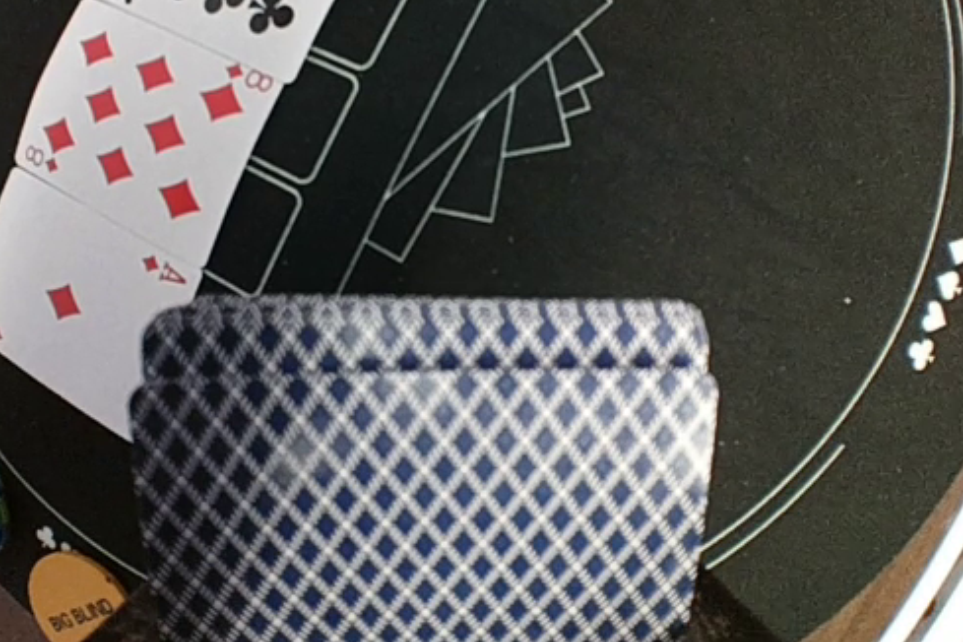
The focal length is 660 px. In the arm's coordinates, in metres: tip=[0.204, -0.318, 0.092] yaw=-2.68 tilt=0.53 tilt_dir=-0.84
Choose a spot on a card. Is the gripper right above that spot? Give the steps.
Card: pixel (67, 292)
Spot straight below the gripper: (431, 568)
Offset right in the image ≈ -0.128 m
Offset up in the image ≈ 0.039 m
Image right, in the arm's axes = (cos(yaw), sin(yaw)) = (cos(-2.68), sin(-2.68)) = (-0.895, -0.445)
Image up, in the arm's axes = (-sin(yaw), cos(yaw)) = (0.445, -0.895)
Move = offset right · image right + offset up · image up = -0.128 · (-0.895, -0.445) + 0.039 · (0.445, -0.895) = (0.132, 0.022) m
Target = tip + move = (0.204, -0.318) + (0.132, 0.022) = (0.336, -0.296) m
Distance to move = √(0.132² + 0.022²) = 0.134 m
Lined up (within 0.02 m)? 0.134 ≥ 0.02, so no
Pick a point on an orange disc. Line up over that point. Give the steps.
Orange disc: pixel (73, 593)
Spot straight below the gripper: (431, 568)
Offset right in the image ≈ -0.136 m
Offset up in the image ≈ -0.067 m
Image right, in the arm's axes = (cos(yaw), sin(yaw)) = (cos(-2.68), sin(-2.68)) = (-0.895, -0.445)
Image up, in the arm's axes = (-sin(yaw), cos(yaw)) = (0.445, -0.895)
Move = offset right · image right + offset up · image up = -0.136 · (-0.895, -0.445) + (-0.067) · (0.445, -0.895) = (0.092, 0.120) m
Target = tip + move = (0.204, -0.318) + (0.092, 0.120) = (0.296, -0.198) m
Distance to move = √(0.092² + 0.120²) = 0.151 m
Lined up already (within 0.02 m)? 0.151 ≥ 0.02, so no
